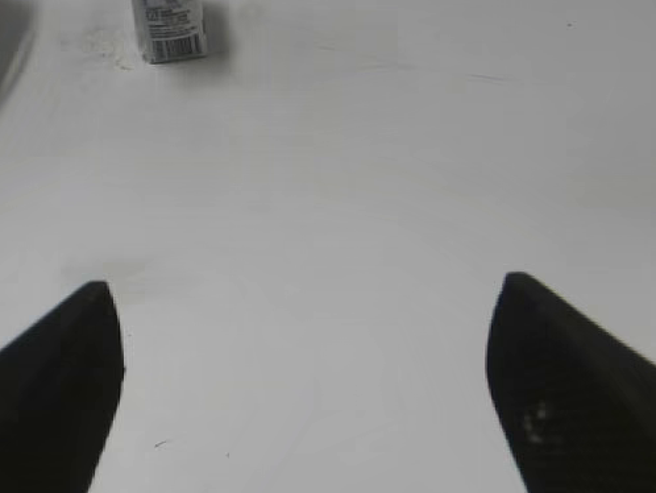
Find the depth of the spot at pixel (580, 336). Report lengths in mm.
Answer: 95 millimetres.
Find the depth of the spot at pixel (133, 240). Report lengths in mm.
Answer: 348 millimetres.
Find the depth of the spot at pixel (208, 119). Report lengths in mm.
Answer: 399 millimetres.
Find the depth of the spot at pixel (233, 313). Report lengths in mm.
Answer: 329 millimetres.
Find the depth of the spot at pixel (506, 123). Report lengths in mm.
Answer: 413 millimetres.
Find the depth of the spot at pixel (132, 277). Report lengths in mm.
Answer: 336 millimetres.
